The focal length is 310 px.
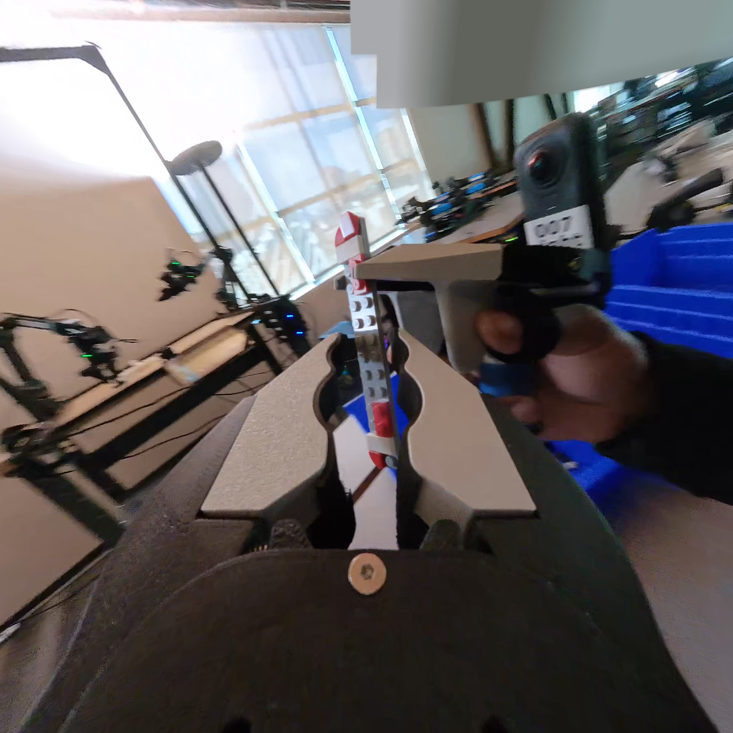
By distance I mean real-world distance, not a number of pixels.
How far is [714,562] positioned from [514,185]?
3.987 metres

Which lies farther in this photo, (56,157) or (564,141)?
(56,157)

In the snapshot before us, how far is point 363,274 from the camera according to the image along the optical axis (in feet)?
0.413

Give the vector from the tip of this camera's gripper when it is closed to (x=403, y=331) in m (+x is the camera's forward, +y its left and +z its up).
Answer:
(-0.025, -0.015, -0.002)

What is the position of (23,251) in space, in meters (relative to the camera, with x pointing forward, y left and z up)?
(1.709, 1.904, 0.638)

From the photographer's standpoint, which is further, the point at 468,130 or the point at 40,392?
the point at 468,130

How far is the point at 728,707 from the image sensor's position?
19.3cm

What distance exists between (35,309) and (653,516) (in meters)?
2.625

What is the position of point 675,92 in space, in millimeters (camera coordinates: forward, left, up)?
(3975, -3995, 3546)

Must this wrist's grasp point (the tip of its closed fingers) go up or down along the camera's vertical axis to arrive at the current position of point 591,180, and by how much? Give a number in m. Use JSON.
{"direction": "up", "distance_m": 0.092}

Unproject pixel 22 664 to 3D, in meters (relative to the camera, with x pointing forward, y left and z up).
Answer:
(1.525, 1.705, -1.476)

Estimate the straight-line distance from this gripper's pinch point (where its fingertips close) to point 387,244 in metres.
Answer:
3.755

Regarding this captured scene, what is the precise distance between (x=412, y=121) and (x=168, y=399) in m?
4.089

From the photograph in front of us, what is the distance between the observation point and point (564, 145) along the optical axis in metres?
0.177

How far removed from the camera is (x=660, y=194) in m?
1.011

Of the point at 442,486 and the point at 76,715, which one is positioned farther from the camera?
the point at 442,486

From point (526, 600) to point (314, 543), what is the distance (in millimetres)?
355

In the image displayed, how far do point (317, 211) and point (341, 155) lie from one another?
2.372 ft

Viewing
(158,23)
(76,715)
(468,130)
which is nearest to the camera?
(76,715)

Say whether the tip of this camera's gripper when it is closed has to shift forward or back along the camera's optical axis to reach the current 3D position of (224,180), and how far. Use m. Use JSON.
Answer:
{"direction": "forward", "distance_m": 2.367}

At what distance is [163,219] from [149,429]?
1.435 meters

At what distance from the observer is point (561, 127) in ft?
0.577

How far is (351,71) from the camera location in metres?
3.272

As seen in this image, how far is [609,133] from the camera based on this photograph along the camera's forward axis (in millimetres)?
4606

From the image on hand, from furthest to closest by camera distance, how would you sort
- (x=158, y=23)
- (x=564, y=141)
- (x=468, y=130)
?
(x=468, y=130) > (x=158, y=23) > (x=564, y=141)

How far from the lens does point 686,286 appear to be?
55.0cm

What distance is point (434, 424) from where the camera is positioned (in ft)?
0.276
